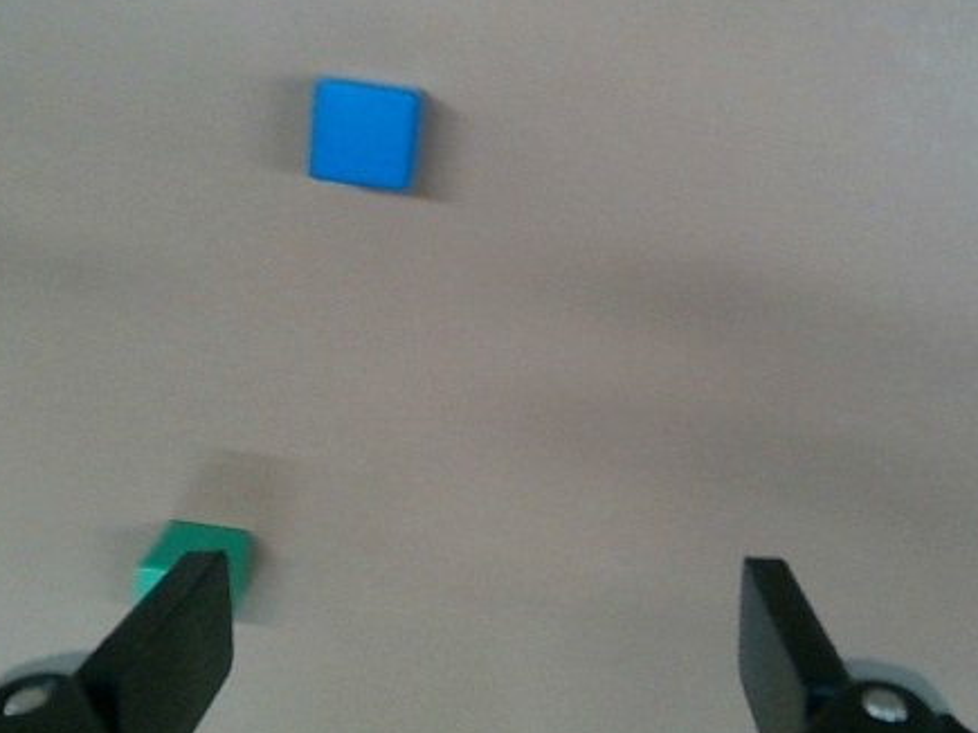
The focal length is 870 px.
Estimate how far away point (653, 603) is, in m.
0.565
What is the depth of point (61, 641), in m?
0.548
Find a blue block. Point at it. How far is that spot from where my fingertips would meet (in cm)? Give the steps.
Where the fingertips would meet: pixel (494, 578), depth ≈ 16.4 cm
Blue block: pixel (363, 122), depth ≈ 43.6 cm
Forward = object depth - fingertip depth = 43.6 - 16.4 = 27.2 cm
Right of the fingertips ≈ -8.4 cm
Down from the fingertips ≈ -13.0 cm
Straight-line distance = √(forward² + right² + down²) = √(27.2² + (-8.4)² + (-13.0)²) = 31.3 cm
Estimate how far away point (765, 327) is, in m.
0.522
